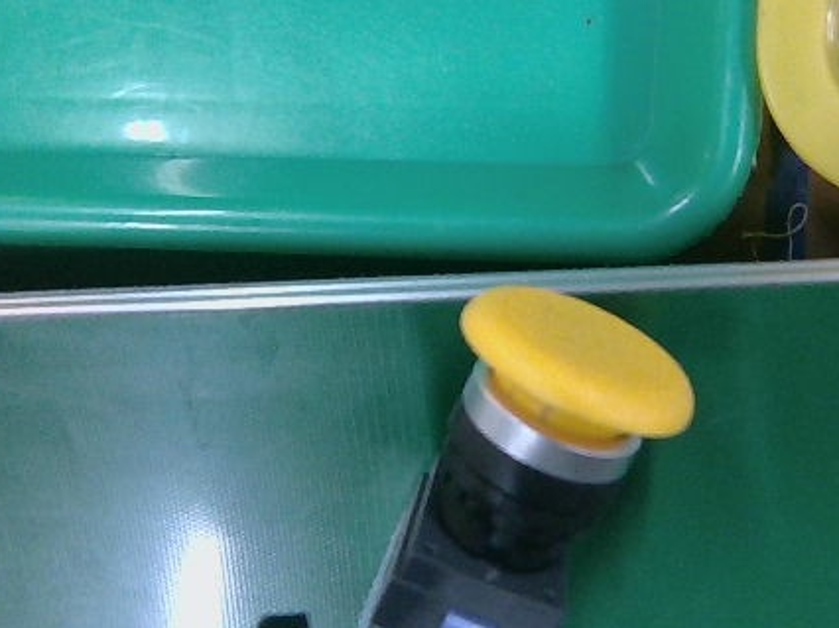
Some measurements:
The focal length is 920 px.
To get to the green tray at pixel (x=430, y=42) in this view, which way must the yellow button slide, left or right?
left
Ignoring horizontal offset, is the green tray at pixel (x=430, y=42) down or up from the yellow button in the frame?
up
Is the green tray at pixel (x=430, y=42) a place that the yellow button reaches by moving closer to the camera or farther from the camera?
farther
